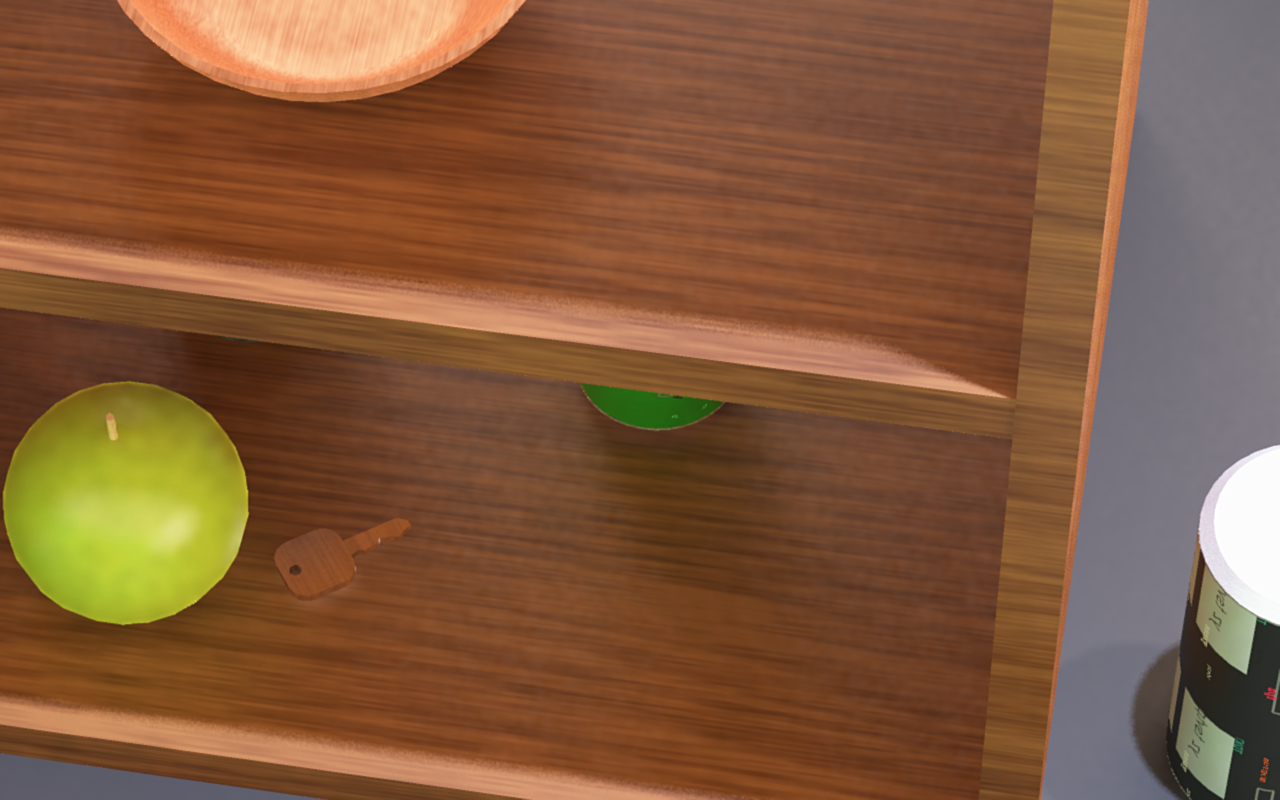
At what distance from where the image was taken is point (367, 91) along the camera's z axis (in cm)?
113.7

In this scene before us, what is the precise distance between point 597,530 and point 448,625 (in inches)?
2.30

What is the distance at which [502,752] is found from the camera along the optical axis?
4.330 ft

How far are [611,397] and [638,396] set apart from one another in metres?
0.011

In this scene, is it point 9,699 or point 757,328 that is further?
point 9,699

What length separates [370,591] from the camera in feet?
4.448

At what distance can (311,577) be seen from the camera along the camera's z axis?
135.5 cm

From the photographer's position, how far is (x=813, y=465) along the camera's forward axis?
54.43 inches

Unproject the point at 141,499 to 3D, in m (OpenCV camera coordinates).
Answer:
(-0.150, 0.030, 1.300)

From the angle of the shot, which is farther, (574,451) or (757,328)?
(574,451)

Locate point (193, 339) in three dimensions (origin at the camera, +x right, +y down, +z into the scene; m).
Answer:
(-0.146, -0.020, 1.416)

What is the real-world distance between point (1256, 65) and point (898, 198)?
389 mm

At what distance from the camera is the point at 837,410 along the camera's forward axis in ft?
3.691

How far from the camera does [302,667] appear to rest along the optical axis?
133.9 centimetres

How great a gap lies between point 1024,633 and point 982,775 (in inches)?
3.03

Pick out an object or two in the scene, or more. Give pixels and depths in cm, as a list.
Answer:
- key (329, 558): 136.0 cm

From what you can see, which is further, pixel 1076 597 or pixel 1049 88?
pixel 1076 597

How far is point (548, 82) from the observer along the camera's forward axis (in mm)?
1174
